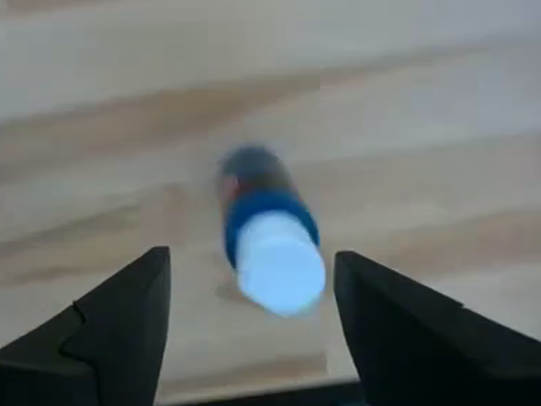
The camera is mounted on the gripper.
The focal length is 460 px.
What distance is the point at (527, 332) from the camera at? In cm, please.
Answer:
Roughly 29.1 centimeters.
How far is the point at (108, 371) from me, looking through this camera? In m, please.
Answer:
Depth: 0.062 meters.
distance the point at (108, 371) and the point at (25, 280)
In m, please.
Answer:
Looks like 0.209 meters.
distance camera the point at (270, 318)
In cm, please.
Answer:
26.5 centimeters or so.
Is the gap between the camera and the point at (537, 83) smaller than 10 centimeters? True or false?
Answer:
False.
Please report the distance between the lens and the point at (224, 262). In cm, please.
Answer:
It's roughly 24.9 centimeters from the lens.
